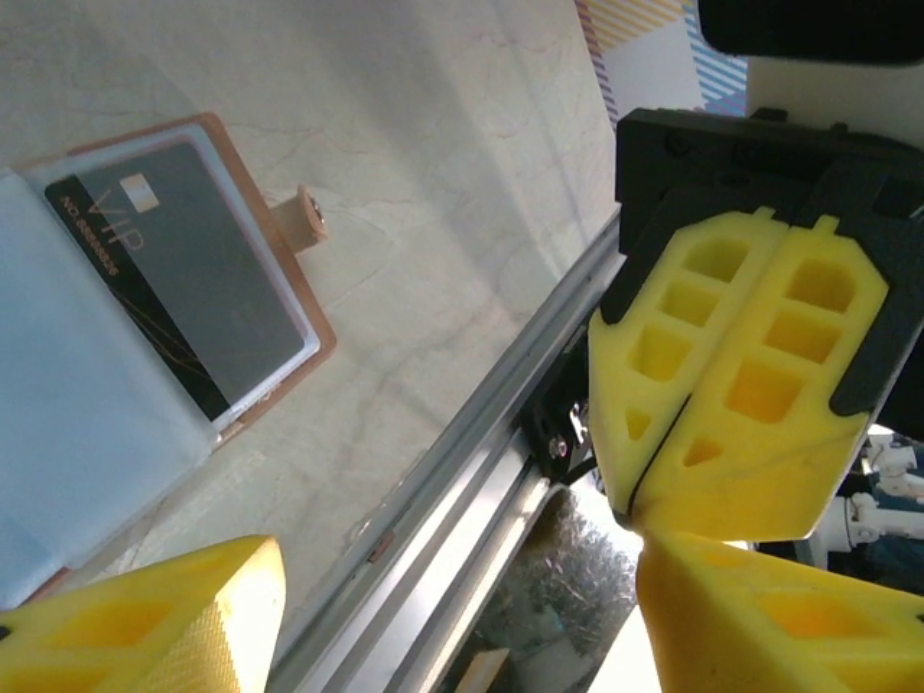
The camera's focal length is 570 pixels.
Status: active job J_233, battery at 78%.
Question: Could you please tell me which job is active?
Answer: The active job is J_233.

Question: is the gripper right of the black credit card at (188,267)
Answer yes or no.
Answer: Yes

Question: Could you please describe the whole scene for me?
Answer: An open card holder with clear sleeves lies on a pale, marbled surface, with a dark VIP card inside it. Yellow gripper fingers appear at the bottom of the view, and another yellow and black gripper is on the right. A metal rail runs along the edge of the surface.

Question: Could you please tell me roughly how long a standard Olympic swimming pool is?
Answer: 50 metres

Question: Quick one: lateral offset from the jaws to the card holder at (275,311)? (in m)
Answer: left 0.07

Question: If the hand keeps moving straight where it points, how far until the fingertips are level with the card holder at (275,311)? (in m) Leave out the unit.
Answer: 0.13

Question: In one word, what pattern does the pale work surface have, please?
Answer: Marbled

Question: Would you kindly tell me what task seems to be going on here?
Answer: A robot with yellow grippers seems to be handling an open holder with a card in it.

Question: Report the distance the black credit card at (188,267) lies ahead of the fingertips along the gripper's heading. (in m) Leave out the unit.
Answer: 0.12

